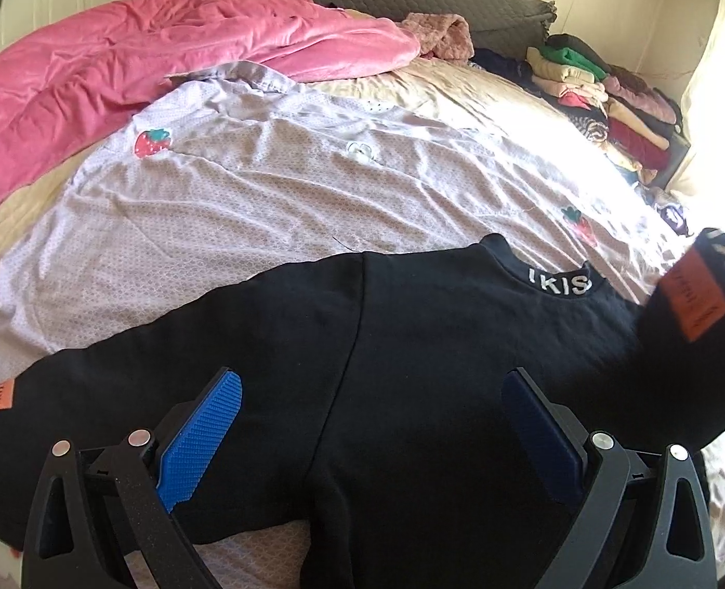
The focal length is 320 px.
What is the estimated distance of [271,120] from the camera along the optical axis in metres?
0.354

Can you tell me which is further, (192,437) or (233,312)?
(233,312)

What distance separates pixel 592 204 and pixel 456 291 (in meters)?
0.418

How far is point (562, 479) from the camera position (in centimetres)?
6.2

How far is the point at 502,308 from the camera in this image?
0.740 ft

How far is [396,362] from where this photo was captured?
0.598ft

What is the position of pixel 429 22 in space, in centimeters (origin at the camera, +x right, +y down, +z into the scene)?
(30.9, -127.7, 107.5)

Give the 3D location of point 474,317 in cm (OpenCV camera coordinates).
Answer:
(7.8, 1.7, 21.4)

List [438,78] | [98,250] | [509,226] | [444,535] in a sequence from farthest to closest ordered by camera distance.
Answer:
1. [438,78]
2. [509,226]
3. [98,250]
4. [444,535]

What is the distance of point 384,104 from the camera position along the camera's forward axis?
458mm

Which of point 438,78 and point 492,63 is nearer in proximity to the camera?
point 438,78

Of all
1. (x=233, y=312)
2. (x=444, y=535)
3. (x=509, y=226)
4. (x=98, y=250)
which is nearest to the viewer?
(x=444, y=535)

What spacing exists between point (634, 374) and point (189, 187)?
45.5cm

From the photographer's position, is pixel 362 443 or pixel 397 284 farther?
pixel 397 284

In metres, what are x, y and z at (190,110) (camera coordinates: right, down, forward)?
(-0.261, -0.274, 0.374)

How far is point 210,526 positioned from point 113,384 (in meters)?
0.096

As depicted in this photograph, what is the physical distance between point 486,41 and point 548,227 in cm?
167.9

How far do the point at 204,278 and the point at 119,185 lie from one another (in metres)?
0.181

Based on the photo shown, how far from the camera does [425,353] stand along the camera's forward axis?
190 mm

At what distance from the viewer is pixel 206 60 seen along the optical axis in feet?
1.355

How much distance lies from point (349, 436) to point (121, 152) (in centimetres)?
40.5

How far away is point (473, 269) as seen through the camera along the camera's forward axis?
0.238 metres

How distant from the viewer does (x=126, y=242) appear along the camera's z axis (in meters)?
0.204
